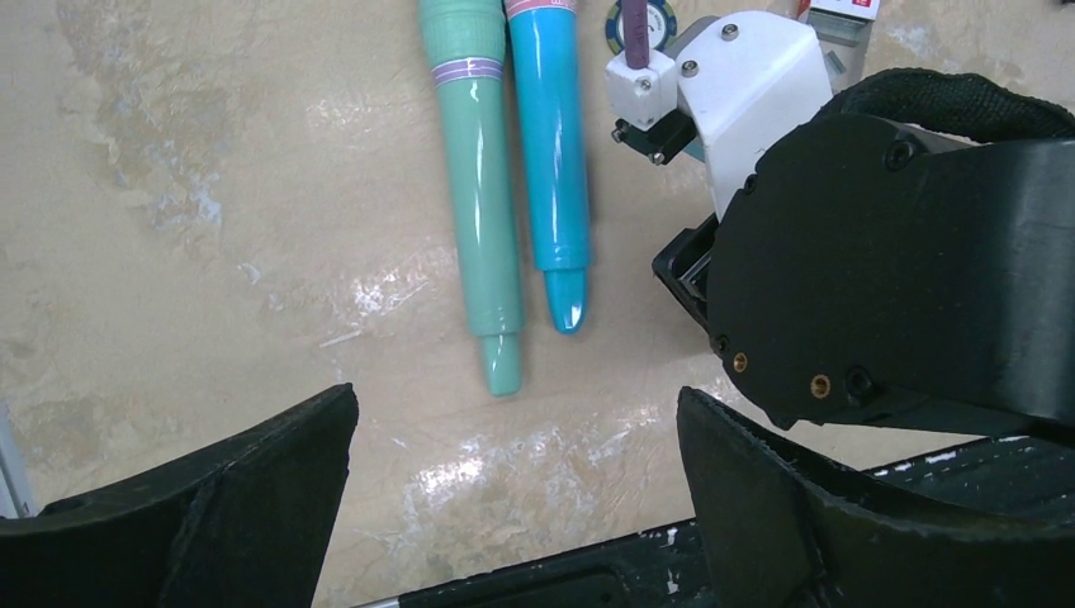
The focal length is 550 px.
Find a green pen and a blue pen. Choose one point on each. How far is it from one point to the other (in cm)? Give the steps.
Green pen: at (474, 189), depth: about 28.0 cm
Blue pen: at (552, 153), depth: about 27.9 cm
Offset in the image plane: about 4.4 cm
Depth offset = 28.0 - 27.9 = 0.1 cm
Straight-line distance = sqrt(offset in the image plane^2 + depth offset^2) = sqrt(4.4^2 + 0.1^2) = 4.4 cm
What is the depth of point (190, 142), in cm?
30.9
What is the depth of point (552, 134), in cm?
27.8
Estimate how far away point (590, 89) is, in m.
0.308
